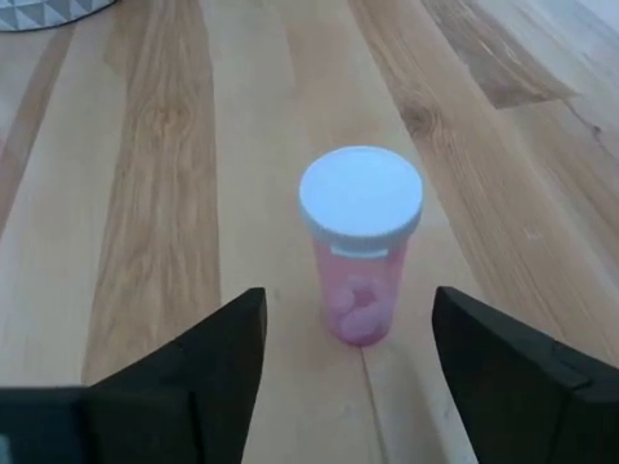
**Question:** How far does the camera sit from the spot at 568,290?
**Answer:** approximately 13.7 cm

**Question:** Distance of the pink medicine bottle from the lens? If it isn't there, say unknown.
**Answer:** approximately 8.6 cm

